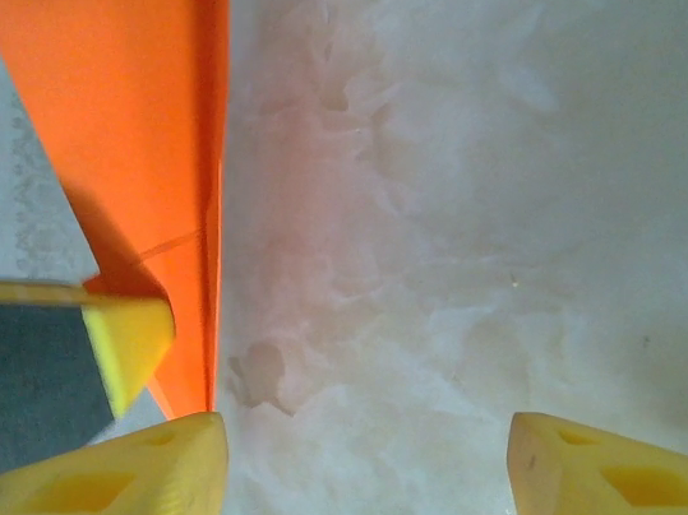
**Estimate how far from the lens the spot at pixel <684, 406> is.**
around 96 mm

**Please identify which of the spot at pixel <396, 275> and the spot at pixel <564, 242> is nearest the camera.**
the spot at pixel <564, 242>

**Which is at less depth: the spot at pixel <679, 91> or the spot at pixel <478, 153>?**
the spot at pixel <679, 91>

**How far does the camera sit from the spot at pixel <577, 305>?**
around 111 mm

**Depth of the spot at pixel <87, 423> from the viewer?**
around 144 mm

